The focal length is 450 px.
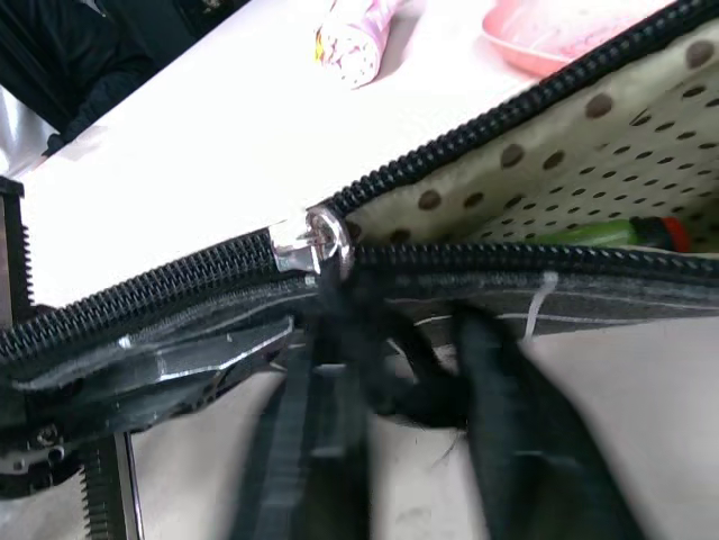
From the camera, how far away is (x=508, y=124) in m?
0.069

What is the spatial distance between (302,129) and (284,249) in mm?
313

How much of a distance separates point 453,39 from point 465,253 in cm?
35.1

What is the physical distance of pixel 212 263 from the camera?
0.238ft

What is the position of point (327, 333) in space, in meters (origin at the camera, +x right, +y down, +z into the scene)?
(-0.004, 0.011, 0.077)

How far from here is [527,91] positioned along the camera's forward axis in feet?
0.226

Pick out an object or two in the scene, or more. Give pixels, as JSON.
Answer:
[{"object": "highlighter", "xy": [607, 233]}]

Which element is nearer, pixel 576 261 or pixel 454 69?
pixel 576 261

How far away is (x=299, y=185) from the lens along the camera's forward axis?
0.313 m

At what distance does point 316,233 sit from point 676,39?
0.064m

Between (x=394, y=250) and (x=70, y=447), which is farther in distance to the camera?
(x=70, y=447)

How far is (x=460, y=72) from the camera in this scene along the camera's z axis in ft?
1.086

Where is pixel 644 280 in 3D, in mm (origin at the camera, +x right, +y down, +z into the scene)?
(51, 2, 78)

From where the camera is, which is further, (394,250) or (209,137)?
(209,137)

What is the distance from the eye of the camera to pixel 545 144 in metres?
0.078

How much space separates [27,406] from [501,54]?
331mm

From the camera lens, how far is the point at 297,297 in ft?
0.252

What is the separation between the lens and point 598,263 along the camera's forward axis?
2.96 inches
